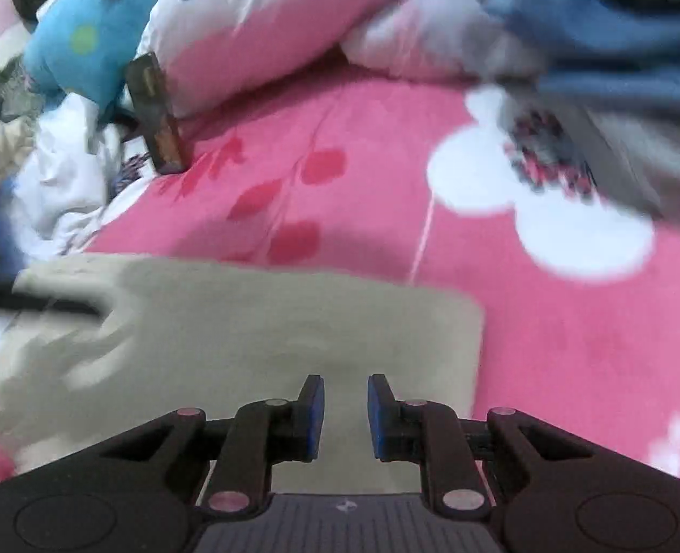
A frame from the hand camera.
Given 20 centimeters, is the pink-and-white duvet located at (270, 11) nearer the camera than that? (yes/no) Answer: no
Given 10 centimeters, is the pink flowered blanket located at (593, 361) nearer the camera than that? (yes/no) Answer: no
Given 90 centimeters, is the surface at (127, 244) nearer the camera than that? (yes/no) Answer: yes
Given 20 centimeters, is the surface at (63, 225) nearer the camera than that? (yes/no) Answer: no
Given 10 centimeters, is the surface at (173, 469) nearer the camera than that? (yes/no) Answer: yes
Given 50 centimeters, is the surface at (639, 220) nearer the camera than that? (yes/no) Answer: yes
